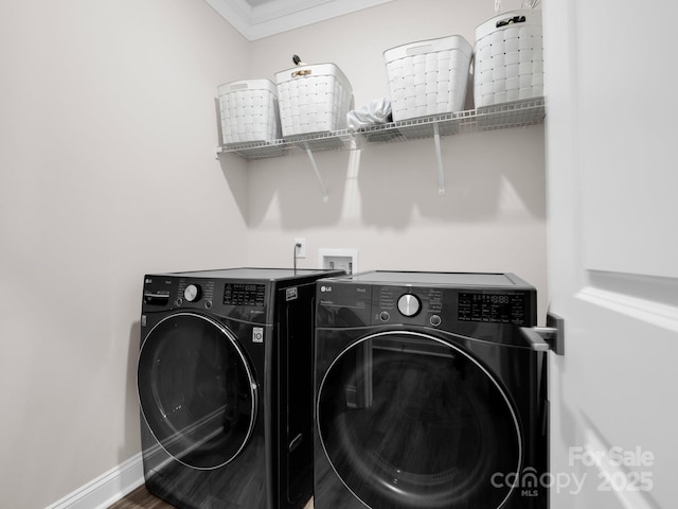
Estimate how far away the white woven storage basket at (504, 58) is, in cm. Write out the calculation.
Endpoints: (508, 11), (508, 102)
Actual span ≈ 36.1 cm
Apparent span = 102 - 11 = 91 px
Focal length ≈ 330 px
Distance from the camera = focal length * actual span / apparent span = 330 * 36.1 / 91 = 130.9 cm
